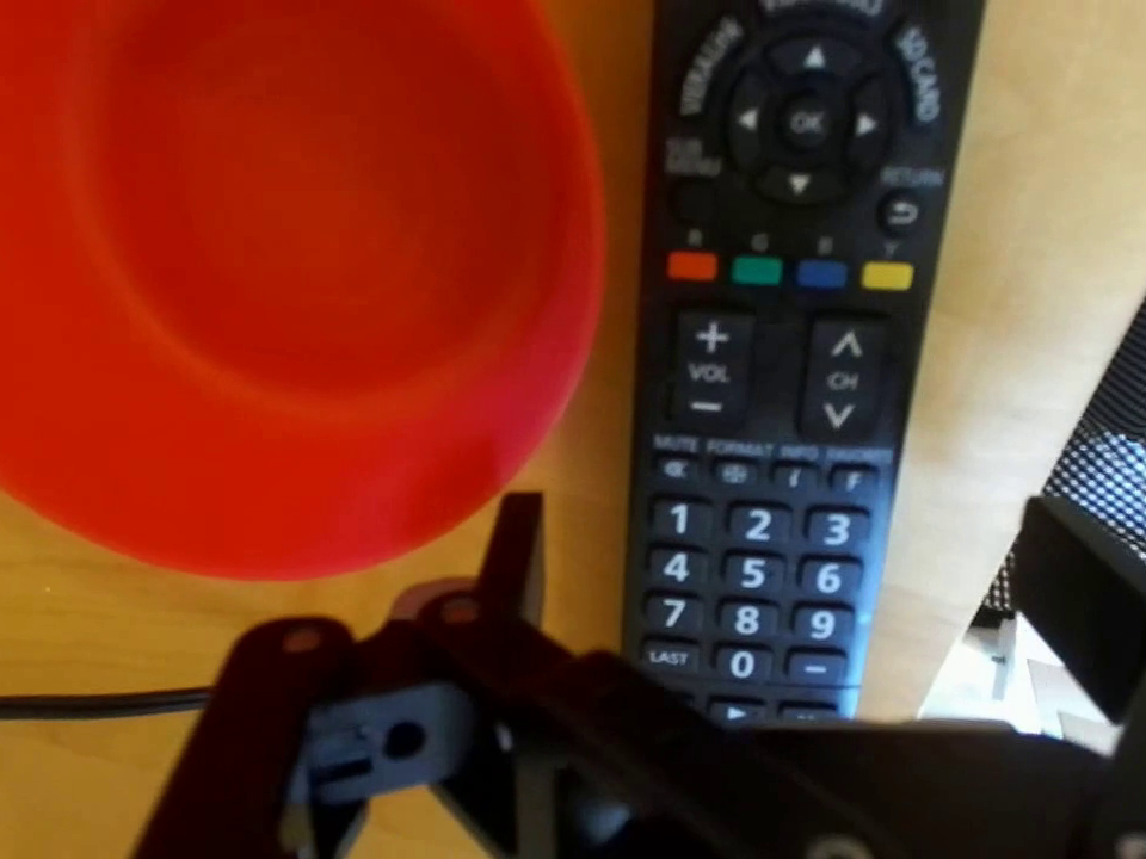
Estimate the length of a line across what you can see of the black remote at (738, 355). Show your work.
Real size ≈ 4.8 cm
Endpoints: (637, 350), (917, 365)
Apparent size = √((917 - 637)² + (365 - 350)²) = 280 px
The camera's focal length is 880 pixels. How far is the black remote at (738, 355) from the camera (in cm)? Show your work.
Distance from the camera = focal length · real size / apparent size = 880 · 4.8 / 280 = 15.1 cm
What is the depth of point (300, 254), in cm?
17.2
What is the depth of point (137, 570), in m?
0.205
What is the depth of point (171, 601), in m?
0.208
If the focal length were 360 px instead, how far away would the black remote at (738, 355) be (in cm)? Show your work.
Distance from the camera = focal length · real size / apparent size = 360 · 4.8 / 280 = 6.2 cm
